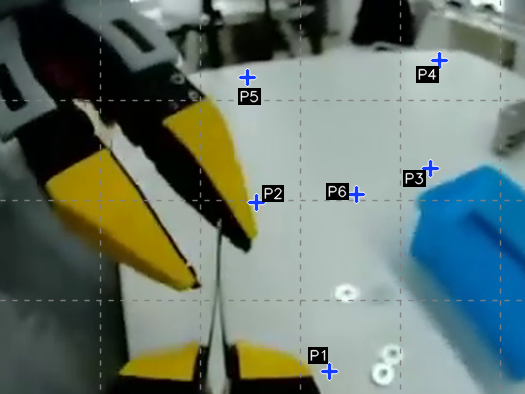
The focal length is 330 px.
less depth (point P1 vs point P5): Point P1.
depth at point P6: 0.33 m.
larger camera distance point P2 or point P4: Point P4.
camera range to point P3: 0.36 m.
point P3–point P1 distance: 0.28 m.
